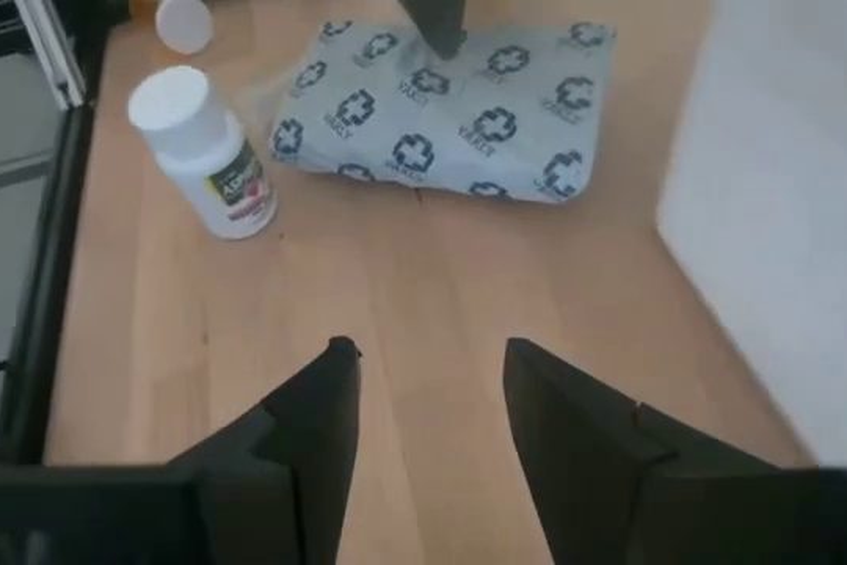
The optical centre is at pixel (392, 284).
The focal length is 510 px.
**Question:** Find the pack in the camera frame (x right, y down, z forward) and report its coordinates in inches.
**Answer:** [1.2, -3.7, 10.9]

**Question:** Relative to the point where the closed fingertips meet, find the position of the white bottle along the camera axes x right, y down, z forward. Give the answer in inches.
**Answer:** [-4.1, -3.4, 5.8]

